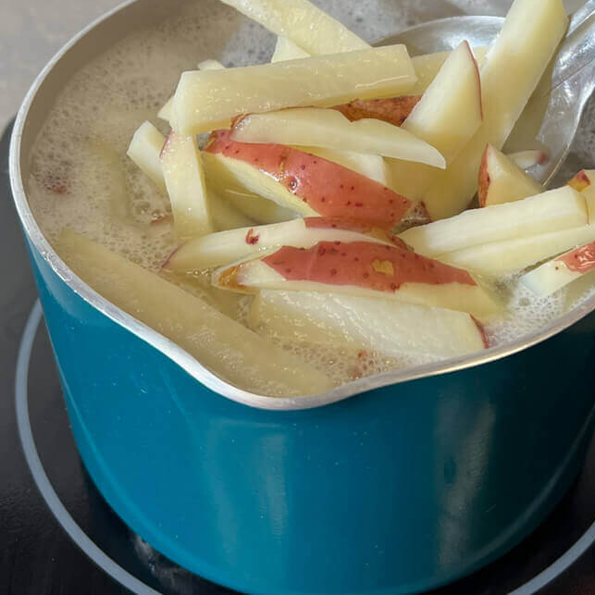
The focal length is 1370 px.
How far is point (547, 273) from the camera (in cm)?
37.7
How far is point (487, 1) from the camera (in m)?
0.457
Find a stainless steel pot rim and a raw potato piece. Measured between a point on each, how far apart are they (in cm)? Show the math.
Stainless steel pot rim: pixel (347, 387), depth ~ 31.6 cm
Raw potato piece: pixel (360, 277), depth ~ 36.2 cm
Difference in the image plane ~ 2.5 cm
Depth difference = 36.2 - 31.6 = 4.6 cm
Total distance = sqrt(difference in the image plane**2 + depth difference**2) = sqrt(2.5**2 + 4.6**2) = 5.2 cm
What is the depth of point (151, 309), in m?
0.358
